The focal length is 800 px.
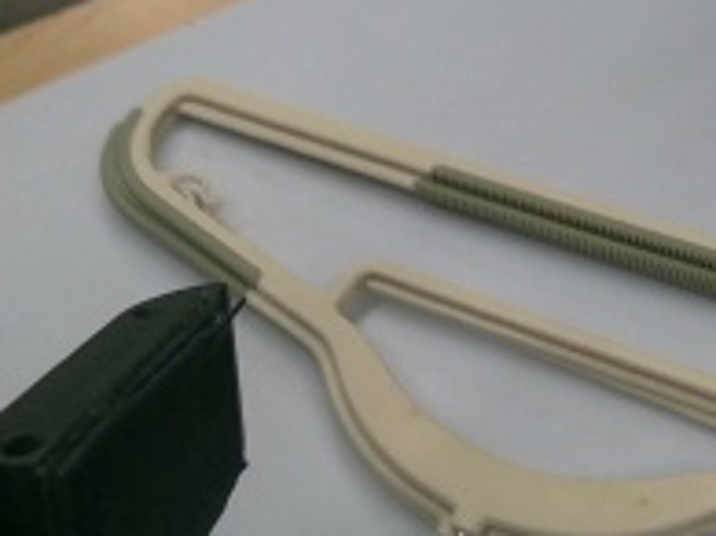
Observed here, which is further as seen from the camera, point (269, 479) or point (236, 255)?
point (236, 255)

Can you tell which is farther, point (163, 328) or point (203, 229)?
point (203, 229)

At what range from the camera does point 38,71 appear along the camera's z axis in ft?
1.432

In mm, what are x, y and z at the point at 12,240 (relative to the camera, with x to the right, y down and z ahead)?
(-128, -10, 322)

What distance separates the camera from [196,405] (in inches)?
3.40

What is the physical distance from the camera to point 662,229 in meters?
0.286

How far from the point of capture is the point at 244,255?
297 mm

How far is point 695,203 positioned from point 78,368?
0.888 feet

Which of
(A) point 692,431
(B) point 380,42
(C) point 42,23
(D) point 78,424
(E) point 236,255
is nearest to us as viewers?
(D) point 78,424

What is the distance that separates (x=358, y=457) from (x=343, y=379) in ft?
0.085

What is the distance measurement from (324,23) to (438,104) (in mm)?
90

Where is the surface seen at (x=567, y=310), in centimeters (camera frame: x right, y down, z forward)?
(7.3, 1.5, 26.9)

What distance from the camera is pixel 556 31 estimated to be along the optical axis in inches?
15.22

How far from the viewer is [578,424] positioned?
23.9 centimetres

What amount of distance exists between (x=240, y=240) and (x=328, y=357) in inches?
2.57

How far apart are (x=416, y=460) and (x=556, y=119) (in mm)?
176

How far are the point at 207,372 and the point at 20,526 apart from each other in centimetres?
2.7

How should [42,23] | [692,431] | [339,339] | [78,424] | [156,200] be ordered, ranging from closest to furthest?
1. [78,424]
2. [692,431]
3. [339,339]
4. [156,200]
5. [42,23]

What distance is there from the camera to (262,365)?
0.269m

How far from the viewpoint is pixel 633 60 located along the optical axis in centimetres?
36.4

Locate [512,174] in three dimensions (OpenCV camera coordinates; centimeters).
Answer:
(6.3, -3.8, 31.7)

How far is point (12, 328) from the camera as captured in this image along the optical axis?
0.293 metres

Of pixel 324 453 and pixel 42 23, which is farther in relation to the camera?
pixel 42 23
